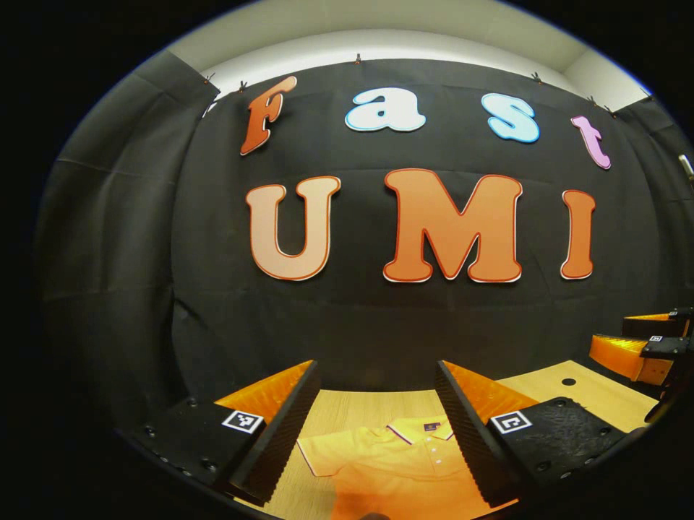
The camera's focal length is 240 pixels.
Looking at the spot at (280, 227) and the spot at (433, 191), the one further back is the spot at (280, 227).
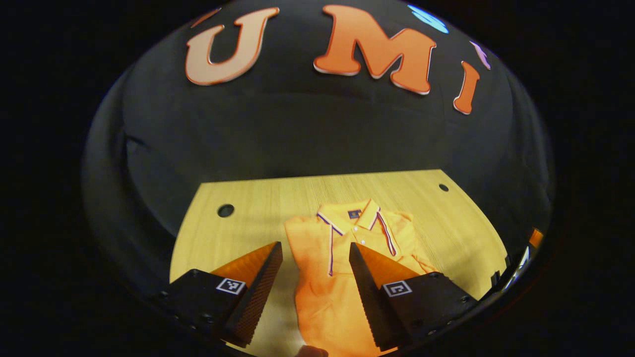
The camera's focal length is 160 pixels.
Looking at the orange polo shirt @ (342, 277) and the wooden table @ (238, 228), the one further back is the wooden table.
